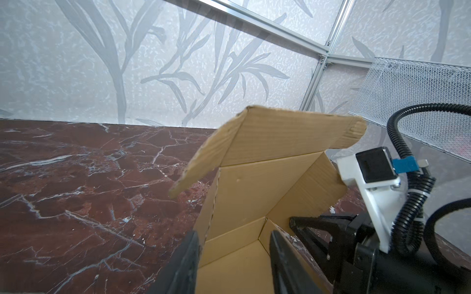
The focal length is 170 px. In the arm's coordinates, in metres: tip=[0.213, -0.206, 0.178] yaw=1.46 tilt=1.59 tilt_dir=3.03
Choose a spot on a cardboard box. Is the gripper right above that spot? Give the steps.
Cardboard box: at (277, 180)
Going straight down, the gripper lands: below the picture
Offset right in the picture: about 0.054 m
Offset up in the picture: about 0.088 m
Picture right, in the arm's axes = (cos(yaw), sin(yaw)) = (cos(1.46), sin(1.46)) = (0.111, 0.994)
Picture up, in the arm's axes = (-sin(yaw), cos(yaw)) = (-0.994, 0.111)
Move = offset right * picture right + offset up * picture up = 0.054 * (0.111, 0.994) + 0.088 * (-0.994, 0.111) = (-0.081, 0.063) m
New position = tip + move = (0.213, -0.206) + (-0.081, 0.063) = (0.132, -0.143) m
Length of the move = sqrt((-0.081)^2 + 0.063^2) = 0.103 m
Lined up (within 0.02 m)? 0.103 >= 0.02, so no
